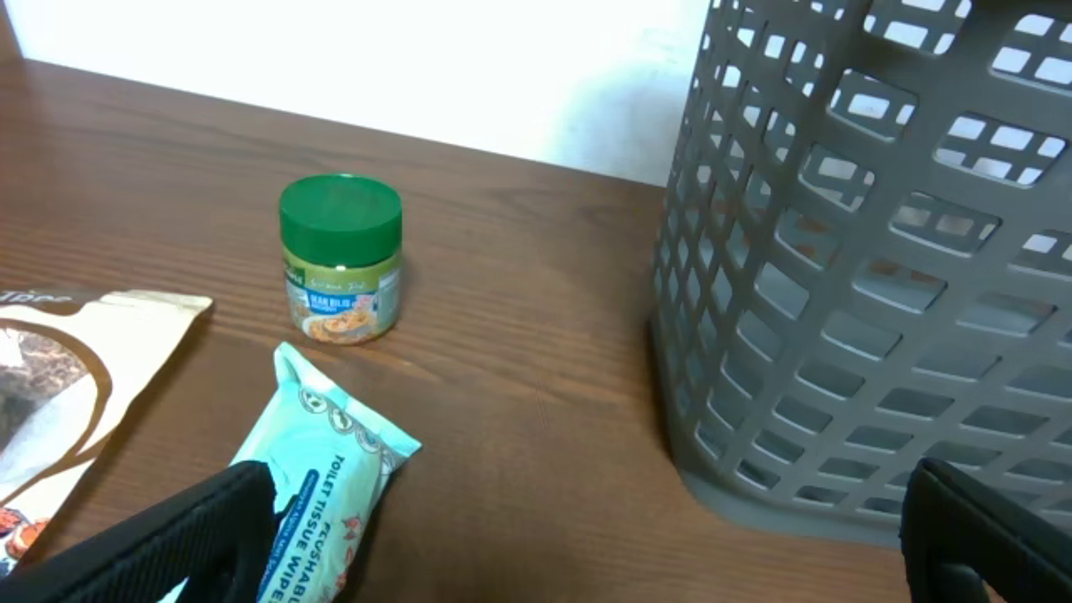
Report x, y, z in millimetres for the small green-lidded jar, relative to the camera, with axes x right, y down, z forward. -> (-109, -51, 297)
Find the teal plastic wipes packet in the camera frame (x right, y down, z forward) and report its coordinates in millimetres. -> (-85, 61, 224)
